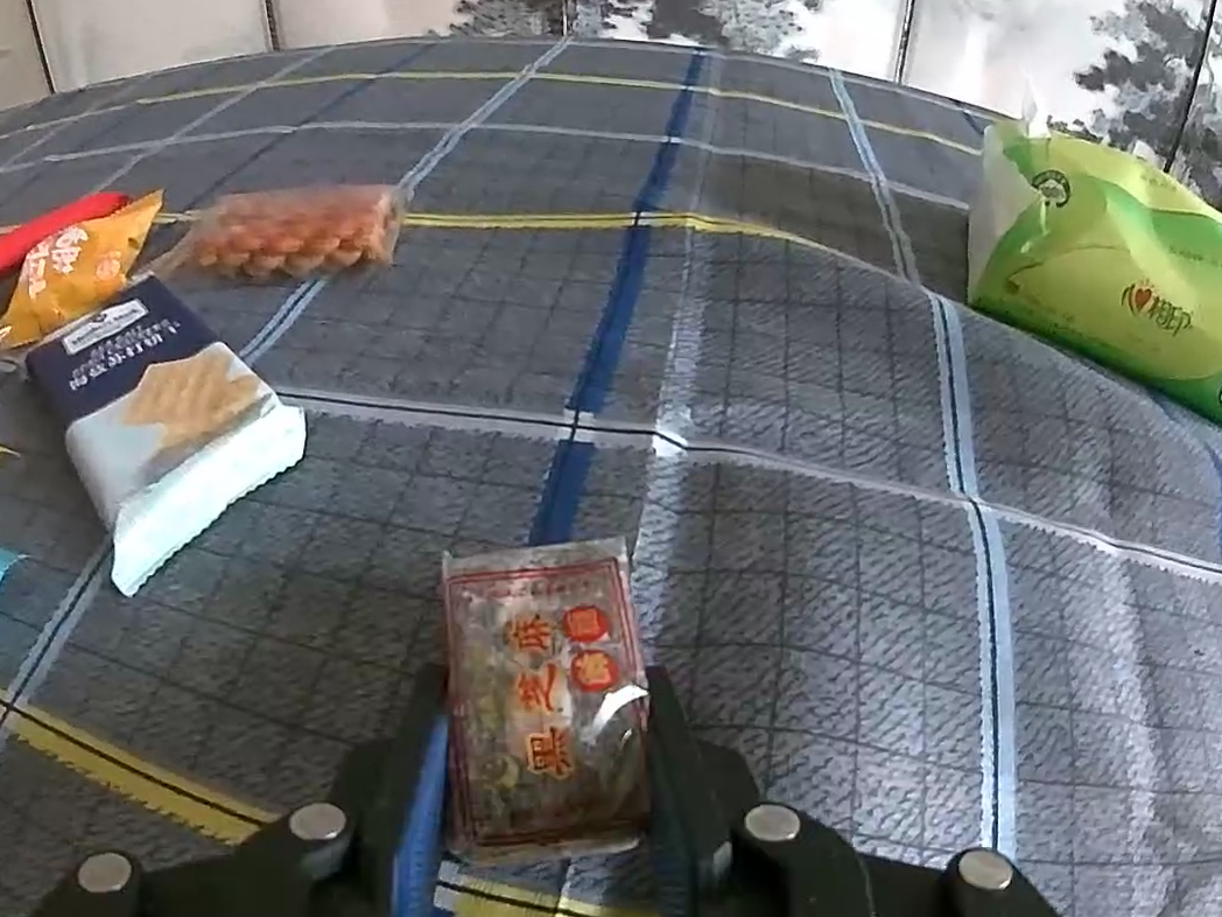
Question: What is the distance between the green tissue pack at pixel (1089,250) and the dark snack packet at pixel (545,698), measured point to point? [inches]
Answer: 9.0 inches.

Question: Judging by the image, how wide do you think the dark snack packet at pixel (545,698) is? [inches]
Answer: 1.2 inches.

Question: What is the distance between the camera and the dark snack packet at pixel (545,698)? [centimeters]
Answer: 10.4 centimeters.

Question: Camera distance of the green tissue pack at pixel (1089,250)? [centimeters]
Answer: 17.8 centimeters.

